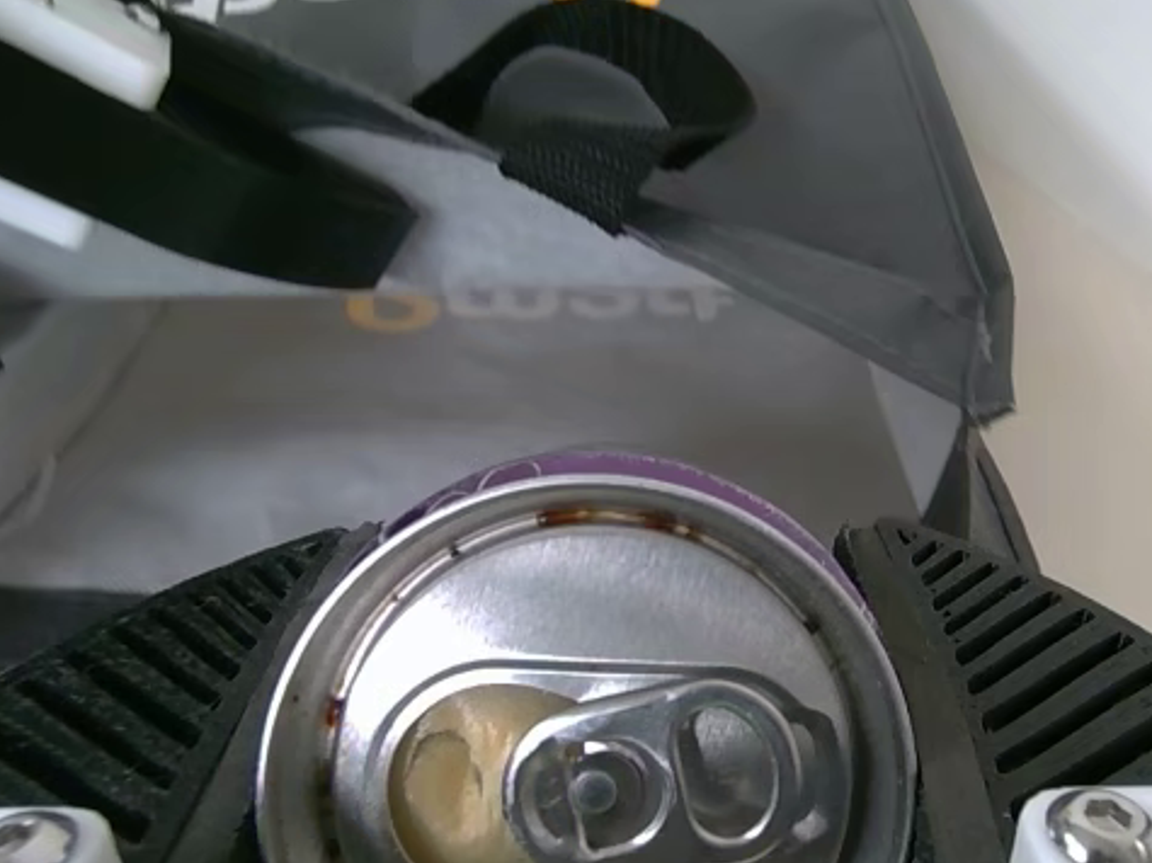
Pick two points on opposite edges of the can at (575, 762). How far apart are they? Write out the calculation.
Physical size ≈ 5.5 cm
Edges: (260, 762), (913, 762)
Size in pixels = 913 − 260 = 653 px
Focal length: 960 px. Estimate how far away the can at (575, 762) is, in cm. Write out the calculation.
Depth = focal length × physical size ÷ size in pixels = 960 × 5.5 ÷ 653 = 8.1 cm
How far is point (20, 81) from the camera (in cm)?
16.1
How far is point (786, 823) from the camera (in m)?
0.08
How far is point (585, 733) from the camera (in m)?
0.08
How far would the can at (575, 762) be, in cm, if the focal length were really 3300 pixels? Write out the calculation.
Depth = focal length × physical size ÷ size in pixels = 3300 × 5.5 ÷ 653 = 27.8 cm
